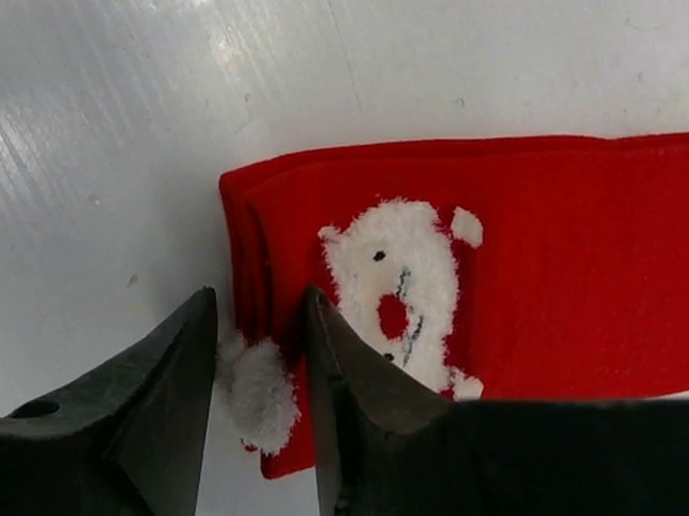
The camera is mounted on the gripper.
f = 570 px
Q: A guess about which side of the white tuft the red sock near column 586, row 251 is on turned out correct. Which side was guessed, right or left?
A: Right.
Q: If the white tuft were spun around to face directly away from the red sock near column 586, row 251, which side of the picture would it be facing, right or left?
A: Left.
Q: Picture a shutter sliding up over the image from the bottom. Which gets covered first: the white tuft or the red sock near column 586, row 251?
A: The white tuft.
